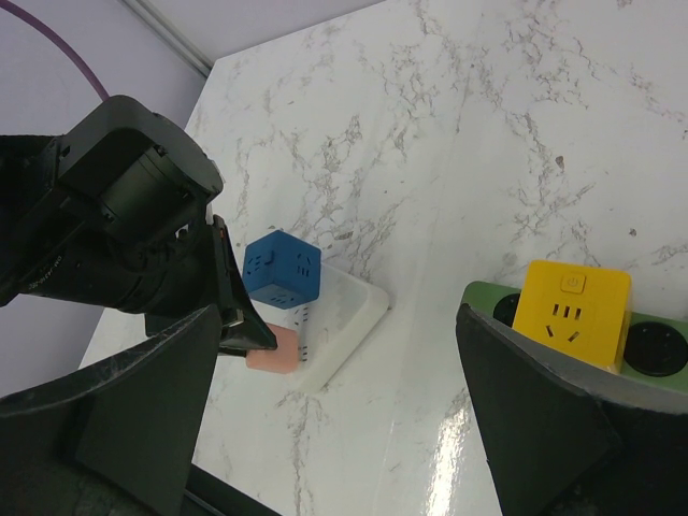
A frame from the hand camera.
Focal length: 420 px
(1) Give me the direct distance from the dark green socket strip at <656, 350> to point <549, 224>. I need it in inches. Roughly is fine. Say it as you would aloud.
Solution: Five inches
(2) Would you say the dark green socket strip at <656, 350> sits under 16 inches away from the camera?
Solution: Yes
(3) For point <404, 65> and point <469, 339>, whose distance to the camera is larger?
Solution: Point <404, 65>
